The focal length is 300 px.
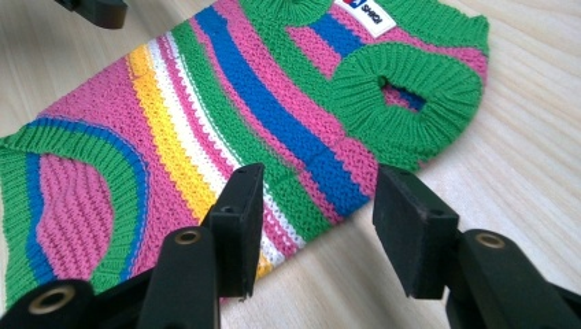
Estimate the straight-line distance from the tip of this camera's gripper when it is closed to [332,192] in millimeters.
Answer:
22

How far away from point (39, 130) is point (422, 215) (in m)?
0.22

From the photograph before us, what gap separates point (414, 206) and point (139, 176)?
138 mm

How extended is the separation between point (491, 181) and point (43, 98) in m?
0.28

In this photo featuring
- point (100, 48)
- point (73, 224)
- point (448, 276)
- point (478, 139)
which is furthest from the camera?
point (100, 48)

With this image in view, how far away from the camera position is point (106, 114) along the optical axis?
6.86 inches

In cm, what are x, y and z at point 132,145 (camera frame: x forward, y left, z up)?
(16.4, 8.7, 1.0)

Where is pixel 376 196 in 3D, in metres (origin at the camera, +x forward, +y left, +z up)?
(0.100, -0.029, -0.011)

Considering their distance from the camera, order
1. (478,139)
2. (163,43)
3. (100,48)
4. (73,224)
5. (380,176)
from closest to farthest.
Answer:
1. (380,176)
2. (478,139)
3. (73,224)
4. (163,43)
5. (100,48)

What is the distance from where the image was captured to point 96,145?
0.557 feet

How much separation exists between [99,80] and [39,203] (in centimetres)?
8.2

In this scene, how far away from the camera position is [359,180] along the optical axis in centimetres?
13.0

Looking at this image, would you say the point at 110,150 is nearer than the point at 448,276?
No

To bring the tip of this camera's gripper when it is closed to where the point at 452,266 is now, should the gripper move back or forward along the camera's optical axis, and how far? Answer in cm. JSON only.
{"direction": "back", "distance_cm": 4.4}

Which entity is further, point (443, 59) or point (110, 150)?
point (110, 150)

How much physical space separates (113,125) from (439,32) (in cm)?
18.6

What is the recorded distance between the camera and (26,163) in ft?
0.59

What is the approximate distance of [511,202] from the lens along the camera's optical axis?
0.399 ft

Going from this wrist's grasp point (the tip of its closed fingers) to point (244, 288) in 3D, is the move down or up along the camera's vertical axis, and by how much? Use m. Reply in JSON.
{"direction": "down", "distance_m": 0.025}

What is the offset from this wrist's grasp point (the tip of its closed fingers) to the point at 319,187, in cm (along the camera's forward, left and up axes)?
(2.2, -0.5, -0.4)

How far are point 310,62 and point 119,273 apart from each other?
143 mm

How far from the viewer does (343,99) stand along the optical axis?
0.15m

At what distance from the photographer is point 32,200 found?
168mm

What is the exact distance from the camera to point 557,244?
0.11 m

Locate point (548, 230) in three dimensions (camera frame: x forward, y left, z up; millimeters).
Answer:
(115, -101, -26)

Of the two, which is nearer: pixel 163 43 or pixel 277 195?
pixel 277 195

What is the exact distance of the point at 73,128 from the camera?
17.8 centimetres
